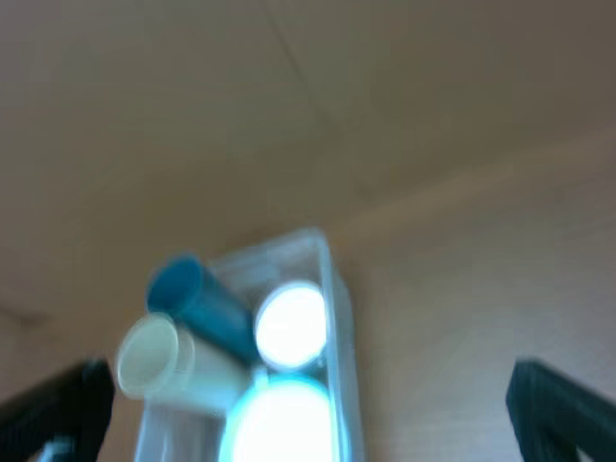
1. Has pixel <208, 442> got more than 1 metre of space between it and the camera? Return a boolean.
false
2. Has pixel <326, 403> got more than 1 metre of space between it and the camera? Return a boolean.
false
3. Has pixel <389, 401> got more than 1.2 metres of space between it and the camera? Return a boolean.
false
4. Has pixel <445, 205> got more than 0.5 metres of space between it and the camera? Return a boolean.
true
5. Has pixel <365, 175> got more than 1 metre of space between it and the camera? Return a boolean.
false
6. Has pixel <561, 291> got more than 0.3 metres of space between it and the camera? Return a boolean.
true
